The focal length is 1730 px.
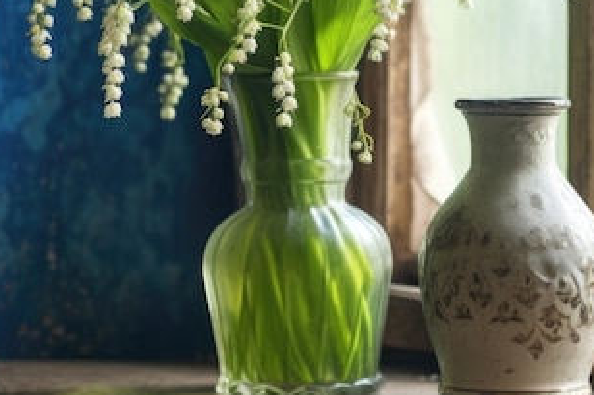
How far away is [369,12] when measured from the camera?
1.90 meters

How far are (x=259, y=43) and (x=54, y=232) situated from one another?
58cm

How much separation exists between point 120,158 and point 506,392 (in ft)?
2.57

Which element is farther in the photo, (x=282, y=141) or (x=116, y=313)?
(x=116, y=313)

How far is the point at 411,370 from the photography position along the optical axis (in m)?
2.17

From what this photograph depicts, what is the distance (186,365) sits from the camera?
89.7 inches

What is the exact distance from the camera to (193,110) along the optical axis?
2.35 meters

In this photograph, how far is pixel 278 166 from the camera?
1867 millimetres

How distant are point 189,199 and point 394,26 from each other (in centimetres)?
37

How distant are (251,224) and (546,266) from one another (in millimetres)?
341

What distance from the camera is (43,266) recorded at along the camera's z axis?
232 cm

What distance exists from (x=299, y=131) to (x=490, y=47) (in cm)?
42

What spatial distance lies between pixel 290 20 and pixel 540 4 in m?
0.50

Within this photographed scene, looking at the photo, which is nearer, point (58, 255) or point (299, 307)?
point (299, 307)

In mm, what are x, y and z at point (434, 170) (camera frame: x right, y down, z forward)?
(179, -35, 2243)

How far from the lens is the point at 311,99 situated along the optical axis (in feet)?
6.11

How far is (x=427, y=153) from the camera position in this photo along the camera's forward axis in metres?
2.25

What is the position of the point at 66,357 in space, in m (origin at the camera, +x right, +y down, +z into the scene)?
(-0.30, 0.21, 2.33)

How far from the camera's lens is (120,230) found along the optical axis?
234cm

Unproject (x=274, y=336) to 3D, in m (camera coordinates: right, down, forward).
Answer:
(-0.02, 0.15, 1.86)

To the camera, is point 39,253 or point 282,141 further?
point 39,253
